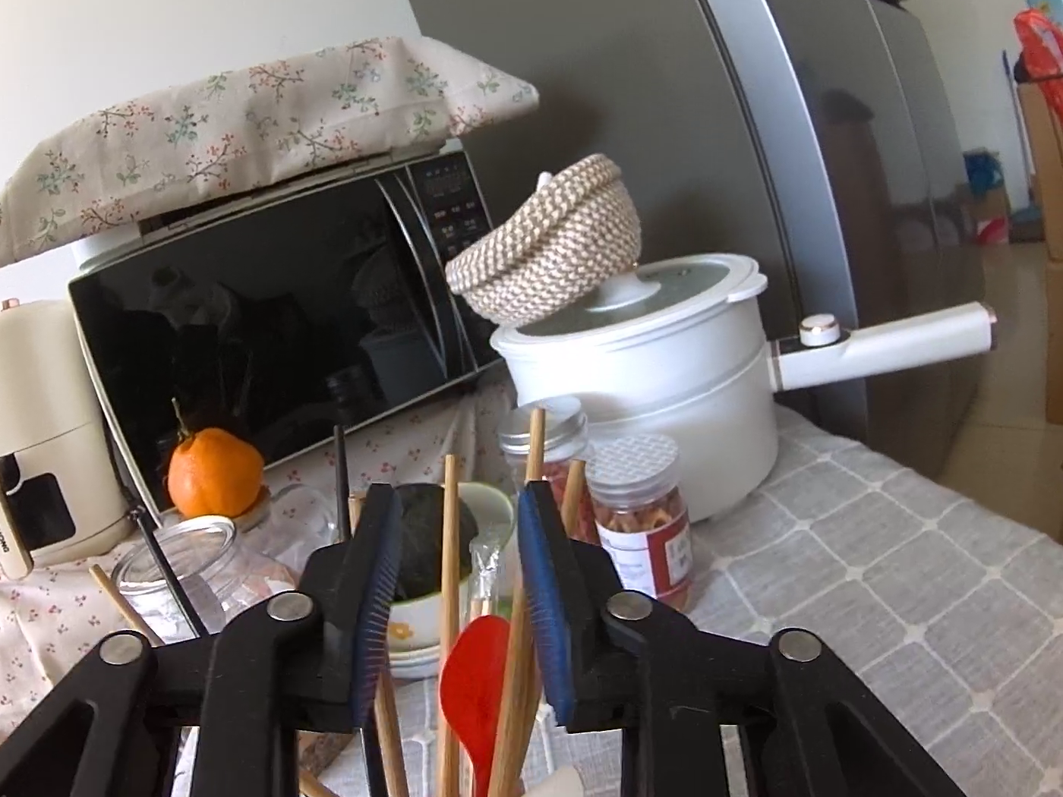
Q1. In a horizontally flipped copy of this photo, is the red spoon at pixel (x=471, y=679) to the left or right of the long handle at pixel (x=935, y=337)? Return JSON.
A1. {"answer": "right"}

Q2. In image pixels, stepping by dx = x of the long handle at pixel (x=935, y=337) minus x of the red spoon at pixel (x=471, y=679) moves you which way, left or right? Return JSON.
A2. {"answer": "right"}

Q3. If the camera faces along -z, as in OpenGL, which would have the larger z coordinate, the long handle at pixel (x=935, y=337) or the red spoon at pixel (x=471, y=679)? Return JSON.
A3. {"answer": "the red spoon"}

